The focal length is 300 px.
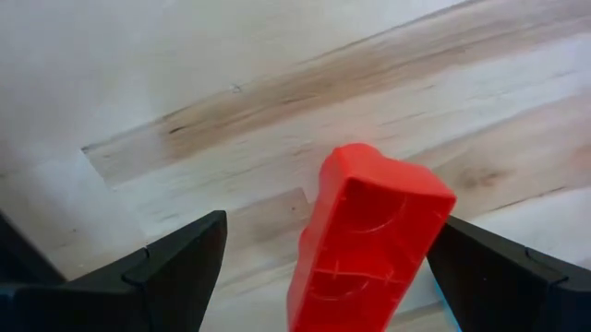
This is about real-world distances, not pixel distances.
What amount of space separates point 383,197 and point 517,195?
8.2cm

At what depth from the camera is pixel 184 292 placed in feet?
0.25

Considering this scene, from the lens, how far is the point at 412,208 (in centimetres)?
7.8

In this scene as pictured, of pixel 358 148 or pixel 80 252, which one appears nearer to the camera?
pixel 358 148

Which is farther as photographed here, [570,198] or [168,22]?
[570,198]

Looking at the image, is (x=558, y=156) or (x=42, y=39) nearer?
(x=42, y=39)

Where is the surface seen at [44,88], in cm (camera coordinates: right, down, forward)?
(-8.3, -2.6, 9.7)

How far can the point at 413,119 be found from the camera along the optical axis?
0.11 meters

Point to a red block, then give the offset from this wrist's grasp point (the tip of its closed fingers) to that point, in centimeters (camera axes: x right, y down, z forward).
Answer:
[369,241], offset (1.0, 0.1, -2.7)

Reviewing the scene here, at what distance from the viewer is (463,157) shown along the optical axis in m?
0.11

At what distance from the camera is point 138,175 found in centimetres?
11.1

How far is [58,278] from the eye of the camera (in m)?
0.13

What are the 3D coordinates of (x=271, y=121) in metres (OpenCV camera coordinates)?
(-0.009, -0.017, 0.104)

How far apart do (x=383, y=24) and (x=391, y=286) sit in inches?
3.16

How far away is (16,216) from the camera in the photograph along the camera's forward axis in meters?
0.12

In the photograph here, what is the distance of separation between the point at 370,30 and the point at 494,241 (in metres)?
0.07

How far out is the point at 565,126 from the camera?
0.11 meters

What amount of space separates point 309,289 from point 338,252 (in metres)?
0.01
